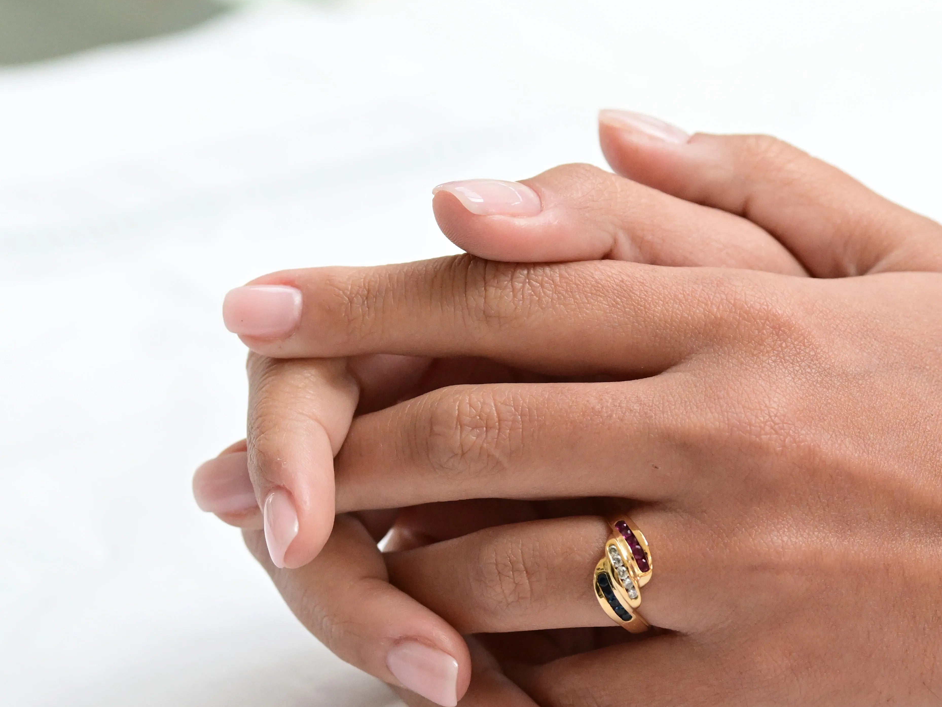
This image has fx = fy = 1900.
What's the depth of the gold ring in this frame? Report lengths in centimeters.
~29.9 cm.
